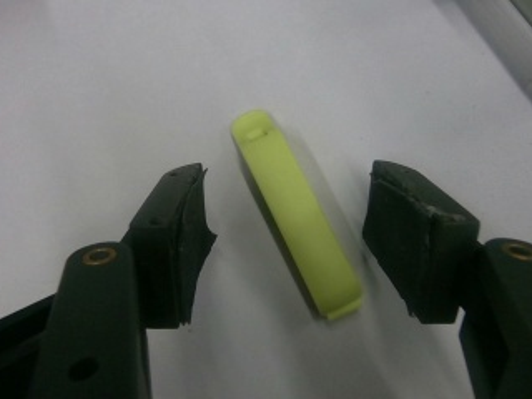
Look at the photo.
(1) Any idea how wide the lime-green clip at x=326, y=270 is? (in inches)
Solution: 0.5 inches.
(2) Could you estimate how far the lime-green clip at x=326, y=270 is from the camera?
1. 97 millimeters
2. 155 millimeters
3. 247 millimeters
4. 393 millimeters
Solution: 1
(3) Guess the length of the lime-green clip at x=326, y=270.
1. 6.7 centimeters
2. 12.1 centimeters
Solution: 1
